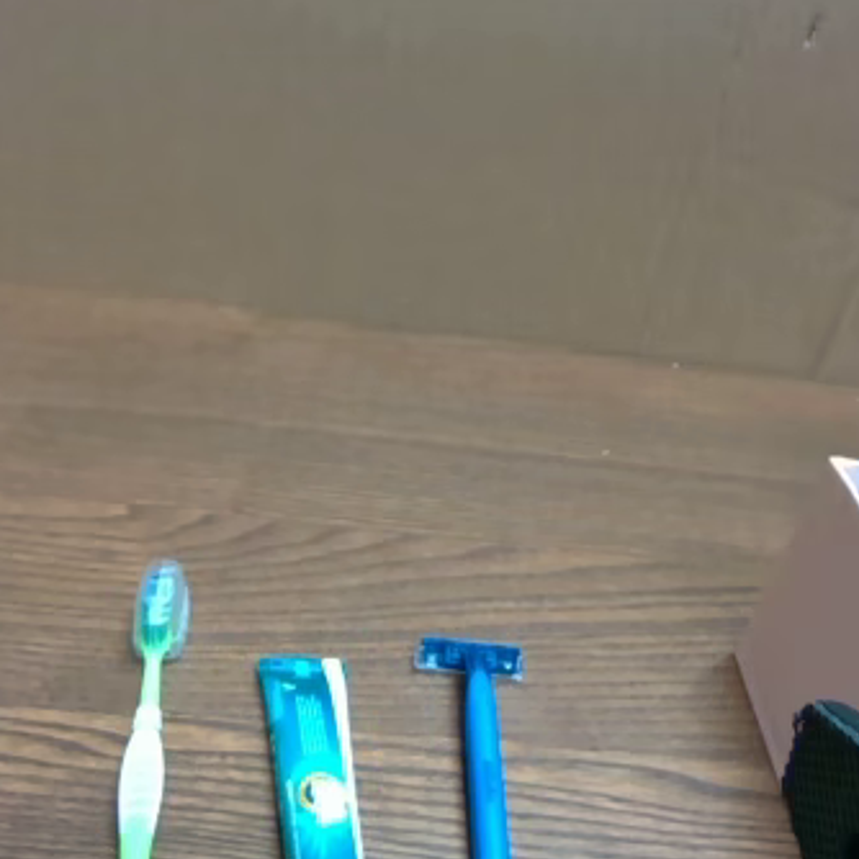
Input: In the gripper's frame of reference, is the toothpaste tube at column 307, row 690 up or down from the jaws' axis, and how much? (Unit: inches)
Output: 5.6 down
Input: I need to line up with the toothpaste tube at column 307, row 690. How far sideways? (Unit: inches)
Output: 1.1 left
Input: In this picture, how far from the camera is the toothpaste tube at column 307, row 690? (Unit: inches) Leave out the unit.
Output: 11.8
